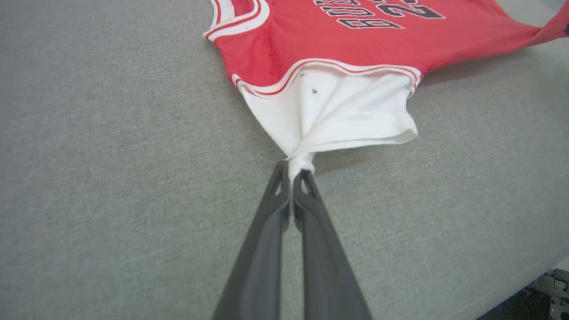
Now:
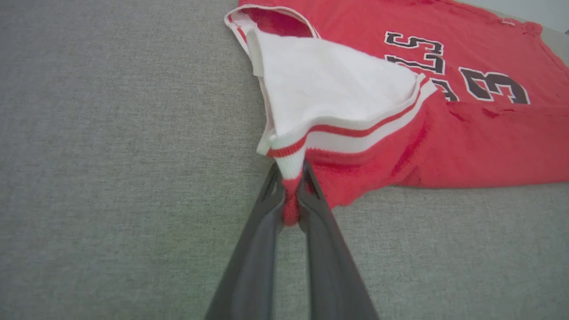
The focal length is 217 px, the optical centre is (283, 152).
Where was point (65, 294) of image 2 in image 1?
[156, 222]
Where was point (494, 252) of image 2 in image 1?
[457, 133]
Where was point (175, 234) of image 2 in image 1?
[226, 164]
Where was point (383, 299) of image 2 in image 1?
[385, 175]
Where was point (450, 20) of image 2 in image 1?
out of view
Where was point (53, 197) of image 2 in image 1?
[125, 161]
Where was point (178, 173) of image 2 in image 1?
[215, 125]
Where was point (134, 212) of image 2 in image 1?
[191, 156]
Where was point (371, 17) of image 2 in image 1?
out of view
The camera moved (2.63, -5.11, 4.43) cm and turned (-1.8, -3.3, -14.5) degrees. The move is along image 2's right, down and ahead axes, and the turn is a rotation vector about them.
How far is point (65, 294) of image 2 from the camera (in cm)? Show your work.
In image 1: (156, 222)
Lens distortion: too large to triangulate
Estimated depth ≈ 10.0 cm
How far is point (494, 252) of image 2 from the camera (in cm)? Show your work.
In image 1: (457, 133)
Lens distortion: too large to triangulate
Estimated depth ≈ 14.2 cm
